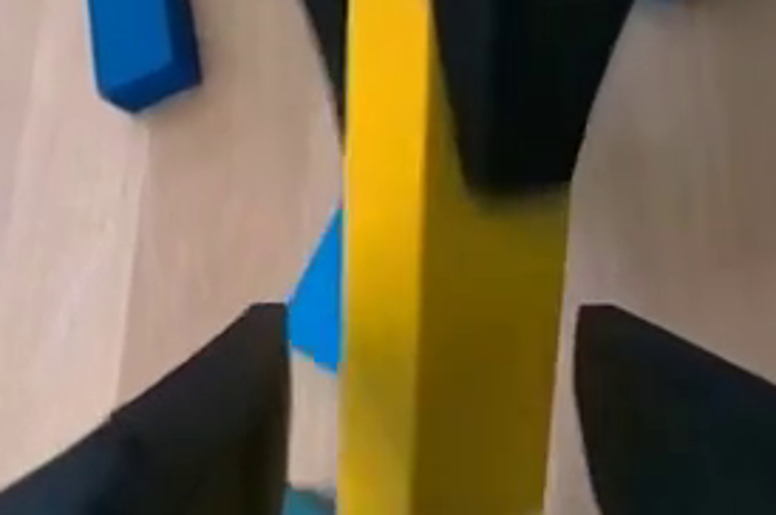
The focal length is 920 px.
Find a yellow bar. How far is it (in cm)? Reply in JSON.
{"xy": [454, 258], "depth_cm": 10.6}
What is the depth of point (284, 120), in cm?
22.9
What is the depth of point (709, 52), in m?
0.189
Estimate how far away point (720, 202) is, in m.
0.179
